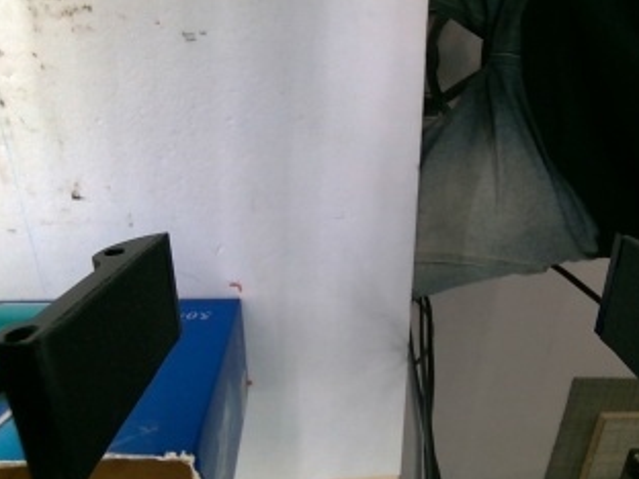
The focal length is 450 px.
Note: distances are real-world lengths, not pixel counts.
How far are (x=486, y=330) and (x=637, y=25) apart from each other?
3.064 feet

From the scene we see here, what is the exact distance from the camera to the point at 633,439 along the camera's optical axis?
4.092 feet

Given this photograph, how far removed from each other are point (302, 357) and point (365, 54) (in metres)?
0.253

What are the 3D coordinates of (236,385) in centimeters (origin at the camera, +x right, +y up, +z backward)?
(-6.1, -10.8, -33.3)

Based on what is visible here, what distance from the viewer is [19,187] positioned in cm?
33.8

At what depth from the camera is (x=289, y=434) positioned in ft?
1.390

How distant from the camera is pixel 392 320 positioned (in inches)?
15.12

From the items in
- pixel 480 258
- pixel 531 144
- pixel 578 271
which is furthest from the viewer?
pixel 578 271

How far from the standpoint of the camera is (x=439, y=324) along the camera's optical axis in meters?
1.104

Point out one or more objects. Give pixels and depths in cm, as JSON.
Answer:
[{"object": "box", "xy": [191, 383], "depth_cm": 27.0}]

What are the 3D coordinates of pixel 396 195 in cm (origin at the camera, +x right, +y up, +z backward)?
(6.1, 3.5, -34.6)

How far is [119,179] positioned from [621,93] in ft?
1.251

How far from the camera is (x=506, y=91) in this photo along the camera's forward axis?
16.91 inches

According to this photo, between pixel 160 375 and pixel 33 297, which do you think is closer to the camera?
pixel 160 375

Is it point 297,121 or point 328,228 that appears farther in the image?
point 328,228

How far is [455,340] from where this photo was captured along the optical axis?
1.124 m

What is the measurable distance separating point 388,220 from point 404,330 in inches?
4.10

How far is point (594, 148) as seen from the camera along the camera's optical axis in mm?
363
